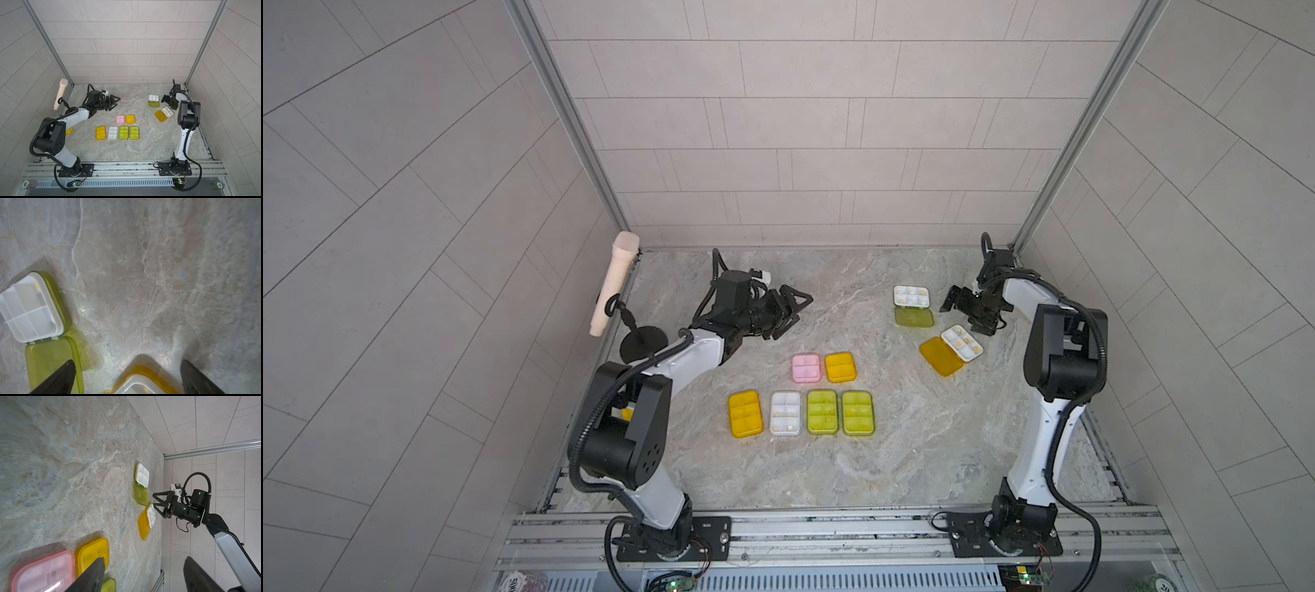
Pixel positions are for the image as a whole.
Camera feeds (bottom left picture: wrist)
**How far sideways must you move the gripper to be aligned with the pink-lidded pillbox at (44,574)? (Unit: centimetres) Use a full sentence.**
In the left-right direction, the pink-lidded pillbox at (44,574) is displaced from the claw by 14.2 centimeters left.

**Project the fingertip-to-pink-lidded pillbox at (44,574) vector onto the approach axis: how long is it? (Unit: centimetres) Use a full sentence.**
The gripper's remaining advance to be level with the pink-lidded pillbox at (44,574) is 3.3 centimeters.

